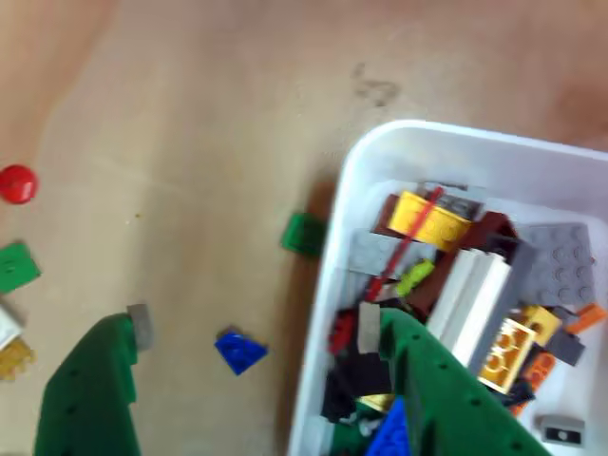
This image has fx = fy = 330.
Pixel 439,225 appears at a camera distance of 7.6 inches.
